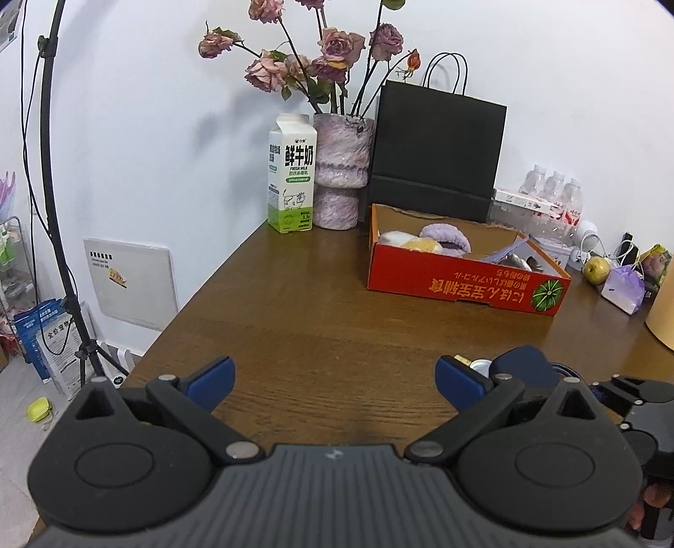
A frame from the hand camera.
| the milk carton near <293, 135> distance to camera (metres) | 0.532 |
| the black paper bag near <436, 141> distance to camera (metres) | 0.553 |
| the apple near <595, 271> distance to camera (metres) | 0.547 |
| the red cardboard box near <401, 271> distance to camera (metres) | 0.421 |
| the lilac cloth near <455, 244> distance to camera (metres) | 0.581 |
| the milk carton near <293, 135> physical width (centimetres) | 9.0 |
